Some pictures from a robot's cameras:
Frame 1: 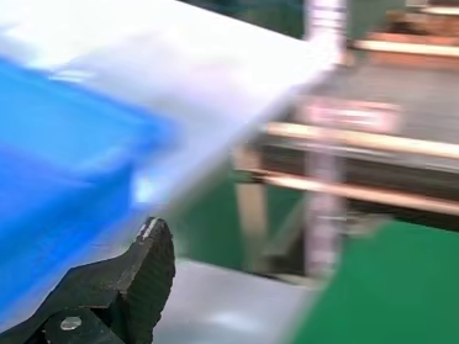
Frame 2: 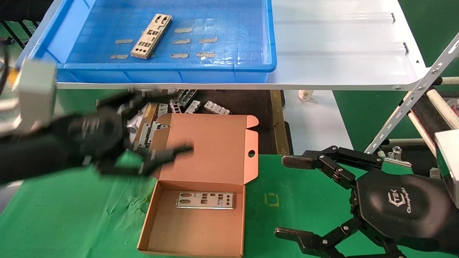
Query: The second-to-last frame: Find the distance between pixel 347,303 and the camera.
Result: 26.0 inches.
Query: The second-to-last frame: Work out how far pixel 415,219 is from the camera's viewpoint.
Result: 39.8 inches.
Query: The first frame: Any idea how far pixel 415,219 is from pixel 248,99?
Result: 22.7 inches.
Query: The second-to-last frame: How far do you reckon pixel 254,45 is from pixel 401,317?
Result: 15.2 inches.
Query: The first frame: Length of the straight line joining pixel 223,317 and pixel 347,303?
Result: 10.0 inches.
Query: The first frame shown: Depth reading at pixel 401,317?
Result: 24.7 inches.
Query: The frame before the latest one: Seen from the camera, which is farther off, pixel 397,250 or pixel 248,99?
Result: Pixel 397,250.
